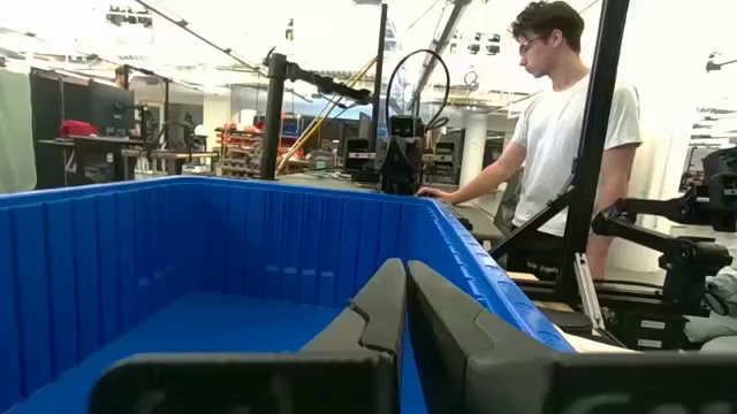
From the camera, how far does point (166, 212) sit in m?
0.559

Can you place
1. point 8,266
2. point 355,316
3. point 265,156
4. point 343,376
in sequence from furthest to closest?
point 265,156 → point 8,266 → point 355,316 → point 343,376

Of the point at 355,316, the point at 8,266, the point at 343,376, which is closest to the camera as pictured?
the point at 343,376

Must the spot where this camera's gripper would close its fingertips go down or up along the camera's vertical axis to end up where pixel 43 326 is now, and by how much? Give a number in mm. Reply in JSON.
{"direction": "down", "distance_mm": 97}

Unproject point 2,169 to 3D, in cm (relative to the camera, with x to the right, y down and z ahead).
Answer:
(-412.2, -45.9, 412.6)

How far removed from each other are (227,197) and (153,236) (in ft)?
0.445

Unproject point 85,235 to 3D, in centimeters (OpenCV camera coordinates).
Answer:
(-32.3, 2.8, 41.7)

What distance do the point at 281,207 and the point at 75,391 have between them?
341 millimetres

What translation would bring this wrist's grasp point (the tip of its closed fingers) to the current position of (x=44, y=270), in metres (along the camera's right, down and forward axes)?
(-0.339, 0.042, 0.261)

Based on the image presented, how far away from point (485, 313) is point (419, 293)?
0.018m

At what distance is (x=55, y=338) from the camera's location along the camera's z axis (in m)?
0.384

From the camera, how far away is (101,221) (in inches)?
17.34

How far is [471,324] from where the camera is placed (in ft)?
0.219

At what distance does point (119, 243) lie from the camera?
0.466m

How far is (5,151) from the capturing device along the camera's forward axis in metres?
4.148

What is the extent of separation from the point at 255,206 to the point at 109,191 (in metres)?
0.212

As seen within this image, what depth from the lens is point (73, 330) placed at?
0.404m

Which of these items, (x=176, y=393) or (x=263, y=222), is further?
(x=263, y=222)

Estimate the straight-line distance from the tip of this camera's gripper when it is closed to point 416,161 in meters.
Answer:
0.494

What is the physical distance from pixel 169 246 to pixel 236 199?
0.125 metres

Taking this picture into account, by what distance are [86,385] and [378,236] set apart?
39.0 centimetres

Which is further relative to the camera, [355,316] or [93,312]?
[93,312]

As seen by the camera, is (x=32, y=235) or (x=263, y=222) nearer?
(x=32, y=235)

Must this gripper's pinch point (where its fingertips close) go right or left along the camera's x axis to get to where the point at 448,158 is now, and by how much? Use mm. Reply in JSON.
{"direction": "right", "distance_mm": 120}

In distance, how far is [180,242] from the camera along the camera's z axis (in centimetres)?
59.4

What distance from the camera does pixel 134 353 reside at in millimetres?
440

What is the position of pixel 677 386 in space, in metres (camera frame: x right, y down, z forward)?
(0.029, 0.017, 0.035)
